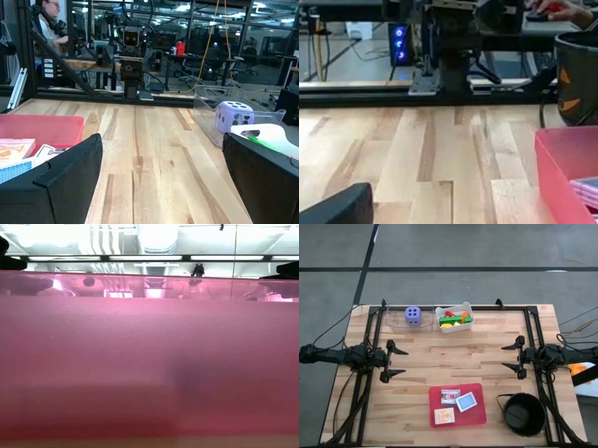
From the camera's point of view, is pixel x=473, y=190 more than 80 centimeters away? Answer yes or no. no
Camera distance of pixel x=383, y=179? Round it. 51 centimeters
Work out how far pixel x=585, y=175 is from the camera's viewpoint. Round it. 47 centimeters
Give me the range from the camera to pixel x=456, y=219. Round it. 42 centimeters
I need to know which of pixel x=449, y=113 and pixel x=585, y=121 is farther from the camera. pixel x=449, y=113
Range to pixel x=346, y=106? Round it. 76 centimeters
